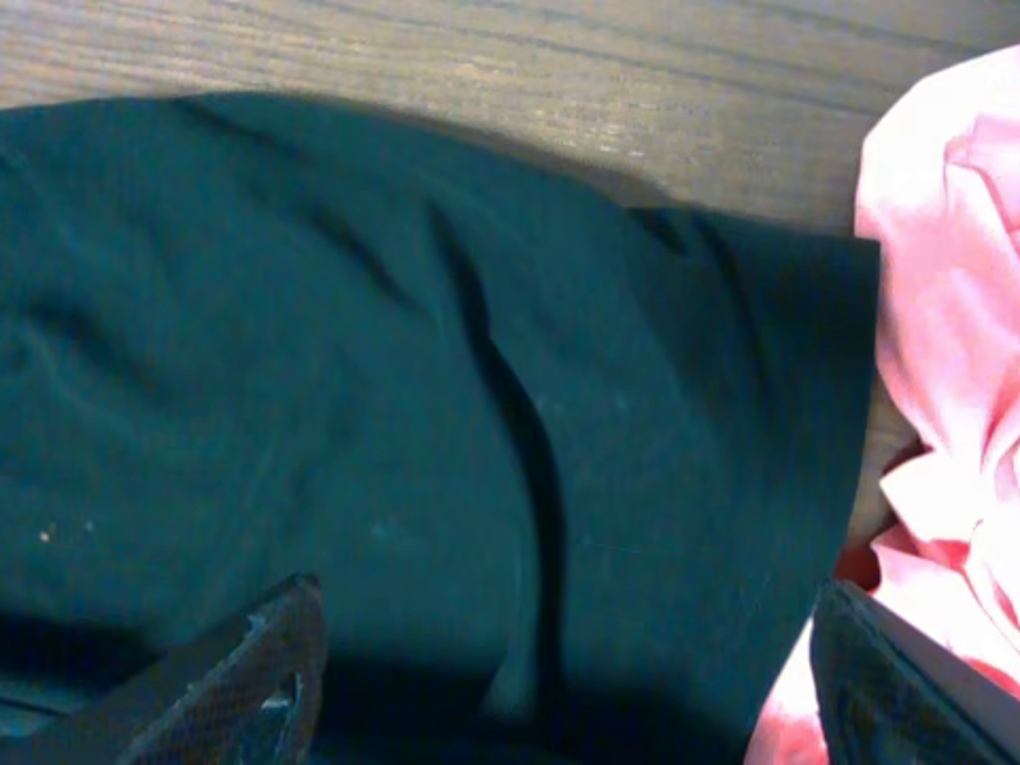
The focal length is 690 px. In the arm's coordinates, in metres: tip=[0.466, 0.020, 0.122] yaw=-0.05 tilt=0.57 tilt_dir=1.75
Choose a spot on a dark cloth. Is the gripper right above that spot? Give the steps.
Dark cloth: at (300, 343)
Where the gripper would land: (627, 539)
Error right in the image: about -0.113 m
Error up in the image: about 0.064 m
Image right, in the arm's axes = (cos(yaw), sin(yaw)) = (cos(-0.05), sin(-0.05)) = (0.999, -0.050)
Image up, in the arm's axes = (-sin(yaw), cos(yaw)) = (0.050, 0.999)
Move = error right * image right + error up * image up = -0.113 * (0.999, -0.050) + 0.064 * (0.050, 0.999) = (-0.110, 0.070) m
New position = tip + move = (0.466, 0.020) + (-0.110, 0.070) = (0.356, 0.090) m
Distance to move = sqrt((-0.110)^2 + 0.070^2) = 0.130 m
Lined up (within 0.02 m)? 0.130 >= 0.02, so no
